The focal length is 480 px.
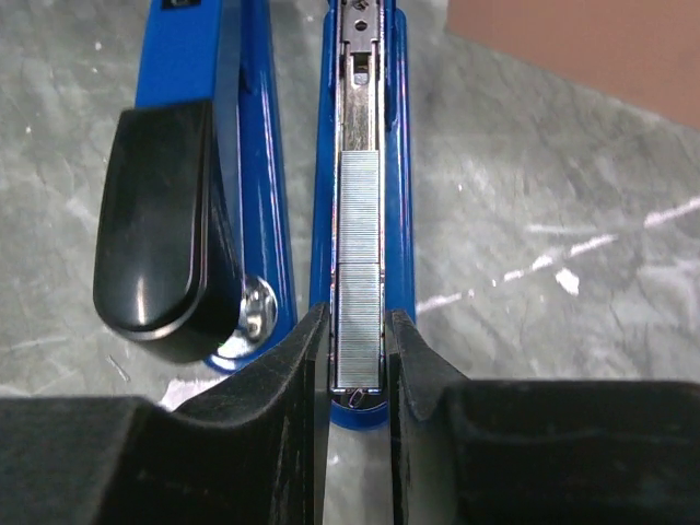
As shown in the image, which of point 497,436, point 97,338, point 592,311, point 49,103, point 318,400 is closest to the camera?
point 497,436

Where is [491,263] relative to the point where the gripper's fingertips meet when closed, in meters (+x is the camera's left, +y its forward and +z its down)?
(-0.046, 0.014, -0.018)

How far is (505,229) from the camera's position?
0.16 meters

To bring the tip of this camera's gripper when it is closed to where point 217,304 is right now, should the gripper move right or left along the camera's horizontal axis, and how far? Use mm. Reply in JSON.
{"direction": "left", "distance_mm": 35}

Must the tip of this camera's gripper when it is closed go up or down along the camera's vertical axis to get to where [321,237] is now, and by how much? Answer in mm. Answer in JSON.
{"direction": "up", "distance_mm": 26}

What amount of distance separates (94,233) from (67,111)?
0.180 feet

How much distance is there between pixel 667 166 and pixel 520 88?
2.35 inches

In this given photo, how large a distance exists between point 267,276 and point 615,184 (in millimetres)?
127

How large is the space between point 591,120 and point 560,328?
0.08 m

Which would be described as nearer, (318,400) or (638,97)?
(318,400)

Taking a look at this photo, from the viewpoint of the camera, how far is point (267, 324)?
0.17 m

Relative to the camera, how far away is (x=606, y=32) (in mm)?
142

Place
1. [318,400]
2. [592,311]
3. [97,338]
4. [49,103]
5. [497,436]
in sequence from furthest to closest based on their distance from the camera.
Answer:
[49,103], [97,338], [592,311], [318,400], [497,436]

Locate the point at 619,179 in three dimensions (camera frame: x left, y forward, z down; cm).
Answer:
(-9.6, 16.2, -2.9)

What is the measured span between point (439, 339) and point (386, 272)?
0.03 meters

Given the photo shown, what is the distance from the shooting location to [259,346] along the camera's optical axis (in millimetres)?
167

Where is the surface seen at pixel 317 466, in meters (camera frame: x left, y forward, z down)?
(0.008, 0.122, 0.052)

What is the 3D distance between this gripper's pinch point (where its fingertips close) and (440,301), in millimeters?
31

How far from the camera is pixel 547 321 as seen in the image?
0.514 feet

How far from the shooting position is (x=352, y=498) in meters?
0.15

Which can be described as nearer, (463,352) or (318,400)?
(318,400)

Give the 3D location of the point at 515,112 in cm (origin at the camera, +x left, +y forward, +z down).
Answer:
(-6.2, 17.2, -5.6)

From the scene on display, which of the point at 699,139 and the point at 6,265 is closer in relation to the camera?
the point at 699,139

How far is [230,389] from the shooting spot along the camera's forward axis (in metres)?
0.09

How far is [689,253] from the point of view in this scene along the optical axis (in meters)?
0.15

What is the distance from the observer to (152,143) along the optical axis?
121 millimetres

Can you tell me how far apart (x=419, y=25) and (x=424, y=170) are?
0.198 feet
